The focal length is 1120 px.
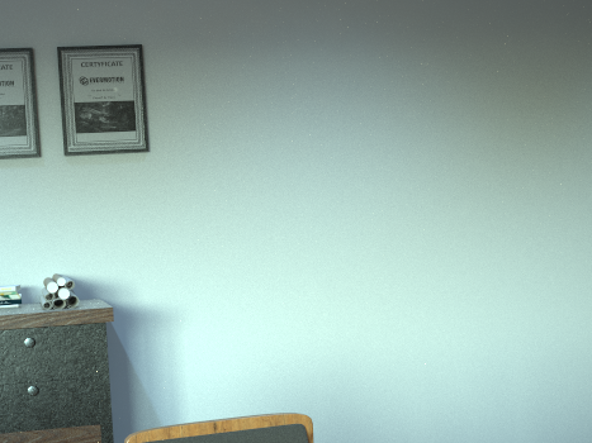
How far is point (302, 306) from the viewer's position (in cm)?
526

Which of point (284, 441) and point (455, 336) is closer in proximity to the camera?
point (284, 441)

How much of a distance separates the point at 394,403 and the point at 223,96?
1662 millimetres

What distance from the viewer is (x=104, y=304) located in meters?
4.52

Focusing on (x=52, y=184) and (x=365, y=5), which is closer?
(x=52, y=184)

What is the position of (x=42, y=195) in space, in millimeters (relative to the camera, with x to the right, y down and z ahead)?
(-1135, -117, 4980)

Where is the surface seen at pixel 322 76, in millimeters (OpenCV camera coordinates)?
(122, -678, 5308)

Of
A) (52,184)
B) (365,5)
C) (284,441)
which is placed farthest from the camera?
(365,5)

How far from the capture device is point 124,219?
507 cm

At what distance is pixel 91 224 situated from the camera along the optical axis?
198 inches

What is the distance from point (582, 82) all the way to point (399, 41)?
0.95 meters

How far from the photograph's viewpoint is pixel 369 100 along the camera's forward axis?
17.6 feet

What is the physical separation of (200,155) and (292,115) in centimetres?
47

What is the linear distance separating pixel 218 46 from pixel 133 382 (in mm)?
1595

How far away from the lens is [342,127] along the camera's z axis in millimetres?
5329

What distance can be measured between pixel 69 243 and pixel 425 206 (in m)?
1.70

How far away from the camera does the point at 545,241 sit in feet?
18.3

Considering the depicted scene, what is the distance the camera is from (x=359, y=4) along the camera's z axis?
5357 millimetres

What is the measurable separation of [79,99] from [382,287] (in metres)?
1.67

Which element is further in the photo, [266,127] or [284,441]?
[266,127]

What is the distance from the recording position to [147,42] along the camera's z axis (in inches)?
201

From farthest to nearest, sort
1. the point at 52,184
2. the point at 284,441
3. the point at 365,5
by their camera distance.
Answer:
the point at 365,5 > the point at 52,184 > the point at 284,441

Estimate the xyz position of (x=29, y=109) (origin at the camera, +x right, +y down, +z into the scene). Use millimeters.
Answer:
(-1182, -498, 4954)
